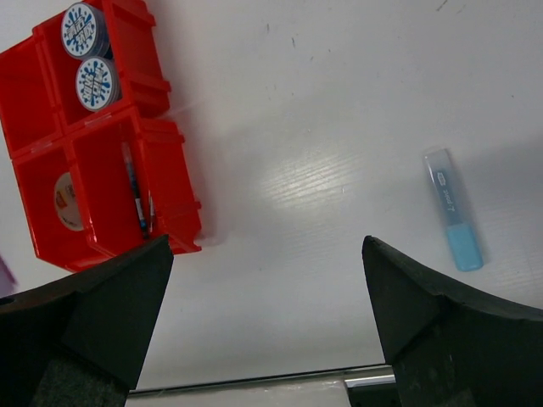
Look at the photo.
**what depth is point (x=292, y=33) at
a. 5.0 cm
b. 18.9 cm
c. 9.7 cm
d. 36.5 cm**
d. 36.5 cm

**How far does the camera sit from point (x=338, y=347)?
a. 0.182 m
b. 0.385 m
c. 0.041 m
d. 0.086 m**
b. 0.385 m

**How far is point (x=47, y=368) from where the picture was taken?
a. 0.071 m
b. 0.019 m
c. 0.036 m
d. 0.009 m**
a. 0.071 m

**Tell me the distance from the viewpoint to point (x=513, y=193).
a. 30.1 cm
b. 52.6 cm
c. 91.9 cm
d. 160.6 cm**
a. 30.1 cm

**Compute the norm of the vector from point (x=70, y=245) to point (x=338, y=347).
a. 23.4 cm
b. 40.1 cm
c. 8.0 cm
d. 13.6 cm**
b. 40.1 cm

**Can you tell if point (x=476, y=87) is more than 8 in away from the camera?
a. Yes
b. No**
a. Yes

